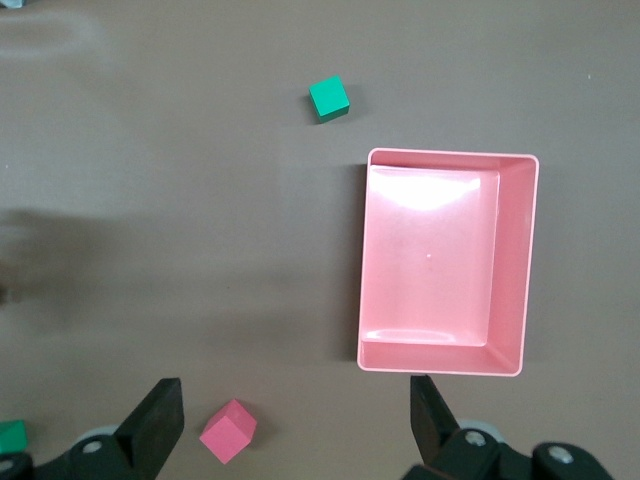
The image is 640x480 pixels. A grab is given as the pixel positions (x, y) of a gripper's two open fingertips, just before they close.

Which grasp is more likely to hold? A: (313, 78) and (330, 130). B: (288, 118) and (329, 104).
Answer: A

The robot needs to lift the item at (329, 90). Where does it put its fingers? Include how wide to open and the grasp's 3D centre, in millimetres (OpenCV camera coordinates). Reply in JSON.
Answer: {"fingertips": [[309, 110], [349, 93]], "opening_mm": 68, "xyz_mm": [11, -220, 609]}

